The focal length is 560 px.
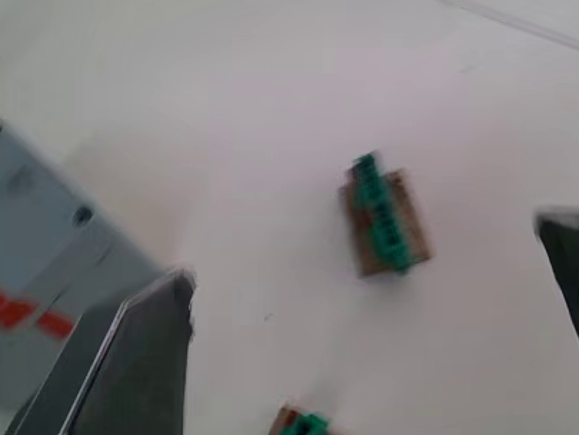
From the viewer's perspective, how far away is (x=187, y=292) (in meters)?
0.107

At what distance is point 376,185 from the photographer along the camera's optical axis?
207 millimetres

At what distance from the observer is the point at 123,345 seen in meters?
0.073

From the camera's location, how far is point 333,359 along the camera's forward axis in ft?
0.618

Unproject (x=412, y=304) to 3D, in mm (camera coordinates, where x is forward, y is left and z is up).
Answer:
(192, -43, -30)

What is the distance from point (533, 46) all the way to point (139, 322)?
22.6 centimetres

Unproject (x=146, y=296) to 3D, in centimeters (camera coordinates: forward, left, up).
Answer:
(8.5, 2.1, -1.2)

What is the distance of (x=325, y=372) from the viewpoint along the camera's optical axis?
18.6cm

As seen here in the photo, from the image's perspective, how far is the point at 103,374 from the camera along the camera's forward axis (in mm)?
68

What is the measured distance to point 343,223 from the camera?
0.214 m

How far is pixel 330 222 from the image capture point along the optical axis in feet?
0.707

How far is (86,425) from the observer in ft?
0.207

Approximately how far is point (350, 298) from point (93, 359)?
0.139m

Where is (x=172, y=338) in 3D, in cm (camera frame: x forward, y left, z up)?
(9.1, 1.9, -2.0)

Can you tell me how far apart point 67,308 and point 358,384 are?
3.80 inches
